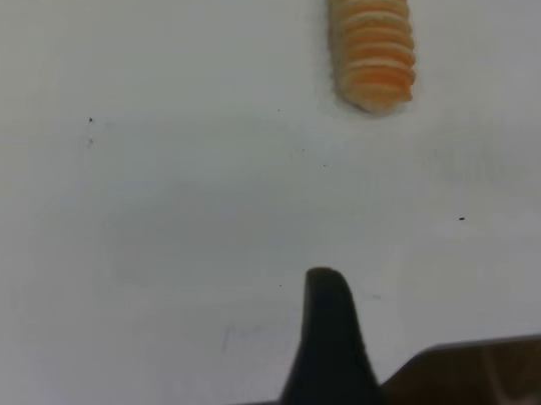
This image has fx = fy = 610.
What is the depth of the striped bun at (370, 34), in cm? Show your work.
Actual span ≈ 6.6 cm
Opposite edges: (330, 40), (411, 30)
Span in pixels = √((411 - 330)² + (40 - 30)²) = 82 px
Distance from the camera = focal length × actual span / span in pixels = 610 × 6.6 / 82 = 49.1 cm
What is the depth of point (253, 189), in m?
0.472
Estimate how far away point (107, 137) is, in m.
0.494
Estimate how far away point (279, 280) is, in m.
0.438
